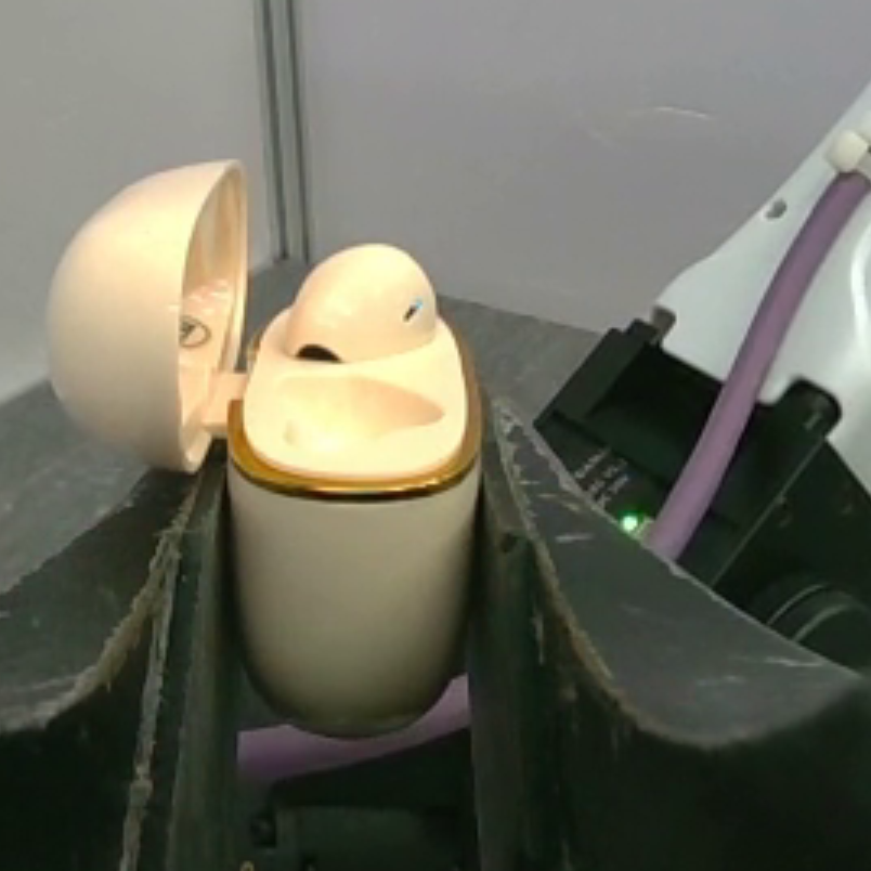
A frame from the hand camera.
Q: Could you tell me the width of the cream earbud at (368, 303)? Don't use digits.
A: Fourteen millimetres
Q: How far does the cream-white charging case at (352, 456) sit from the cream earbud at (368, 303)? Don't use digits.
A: Twenty-five millimetres
